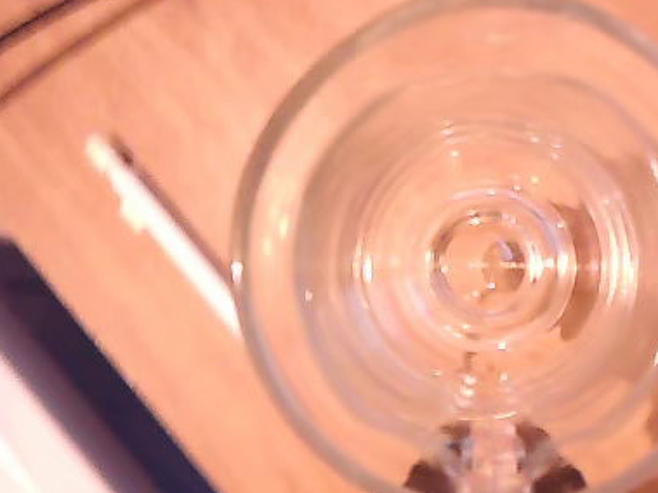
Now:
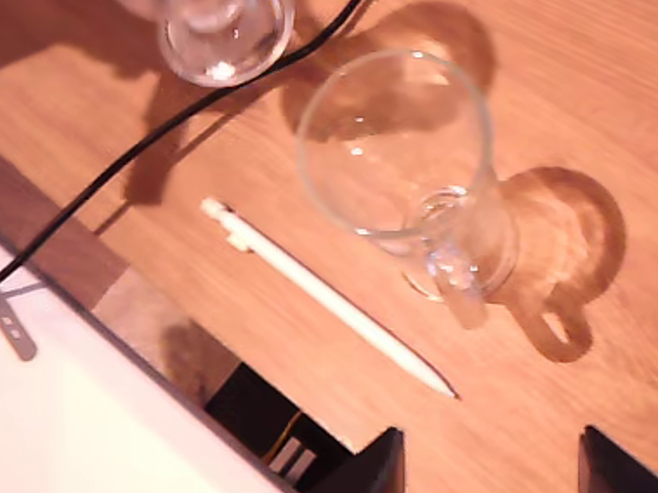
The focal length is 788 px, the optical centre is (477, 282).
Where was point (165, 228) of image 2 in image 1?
[37, 163]
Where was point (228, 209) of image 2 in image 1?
[124, 159]
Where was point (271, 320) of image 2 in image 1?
[170, 337]
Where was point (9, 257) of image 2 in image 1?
out of view
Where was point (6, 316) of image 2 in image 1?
out of view
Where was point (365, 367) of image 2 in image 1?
[286, 436]
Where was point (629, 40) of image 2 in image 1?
out of view
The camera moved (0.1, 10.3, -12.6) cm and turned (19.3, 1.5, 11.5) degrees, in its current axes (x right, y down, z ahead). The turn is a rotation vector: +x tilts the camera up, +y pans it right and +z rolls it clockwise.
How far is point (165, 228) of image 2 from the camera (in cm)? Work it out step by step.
In image 1: (37, 163)
Lens distortion: small
Corrected for the turn = (37, 163) rotated by (-19.3, -1.5, -11.5) degrees = (10, 527)
Disparity in y = 527 - 228 = 299 px
Pixels from centre = 527 - 282 = 245 px
Depth = (focal length · move down - pixels from centre · move ahead) / disparity = (788 · 10.3 - 245 · (-12.6)) / 299 = (8116.4 - (-3087)) / 299 = 11203.4 / 299 = 37.5 cm
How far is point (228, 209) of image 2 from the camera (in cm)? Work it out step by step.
In image 1: (124, 159)
Lens distortion: small
Corrected for the turn = (124, 159) rotated by (-19.3, -1.5, -11.5) degrees = (101, 504)
Disparity in y = 504 - 209 = 295 px
Pixels from centre = 504 - 282 = 222 px
Depth = (focal length · move down - pixels from centre · move ahead) / disparity = (788 · 10.3 - 222 · (-12.6)) / 295 = (8116.4 - (-2797.2)) / 295 = 10913.6 / 295 = 37.0 cm
